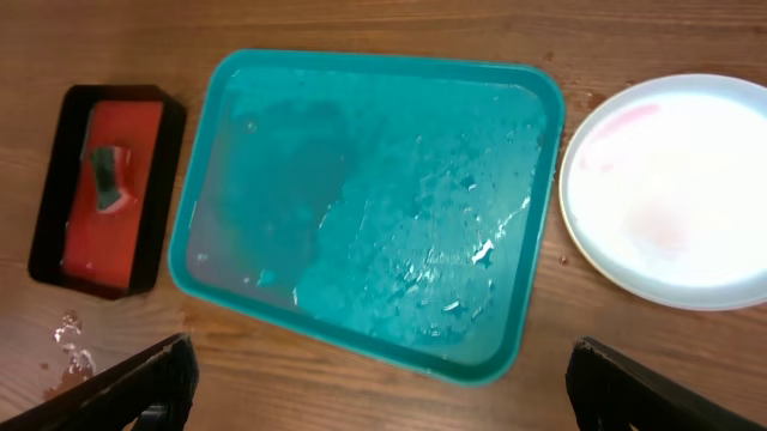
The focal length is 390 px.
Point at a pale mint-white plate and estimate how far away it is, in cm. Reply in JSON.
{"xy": [671, 186], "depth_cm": 32.6}
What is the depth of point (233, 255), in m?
0.459
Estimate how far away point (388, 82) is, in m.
0.422
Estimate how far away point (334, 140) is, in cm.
43.4
